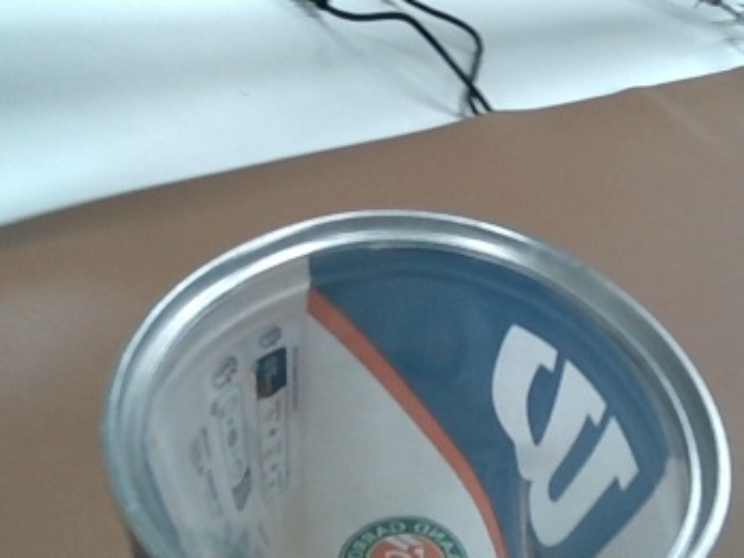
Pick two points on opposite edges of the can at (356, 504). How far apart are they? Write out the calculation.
Real size ~ 7.8 cm
Opposite edges: (118, 504), (725, 504)
Size in pixels = 725 - 118 = 607 px
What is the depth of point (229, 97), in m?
0.586
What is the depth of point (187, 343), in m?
0.129
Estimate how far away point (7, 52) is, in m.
0.551
